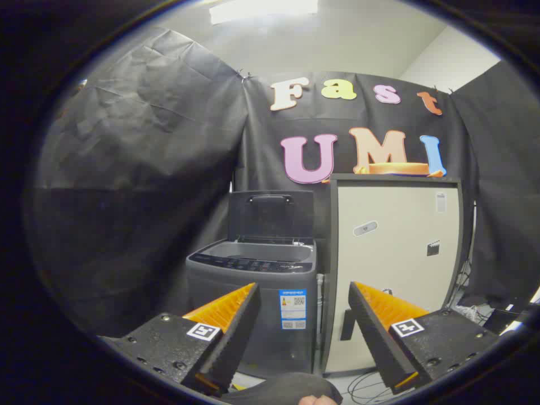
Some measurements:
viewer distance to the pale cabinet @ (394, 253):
33 cm
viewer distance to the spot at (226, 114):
87 cm
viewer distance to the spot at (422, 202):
32 cm
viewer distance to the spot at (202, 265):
44 cm
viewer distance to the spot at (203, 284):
43 cm
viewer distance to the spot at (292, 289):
38 cm
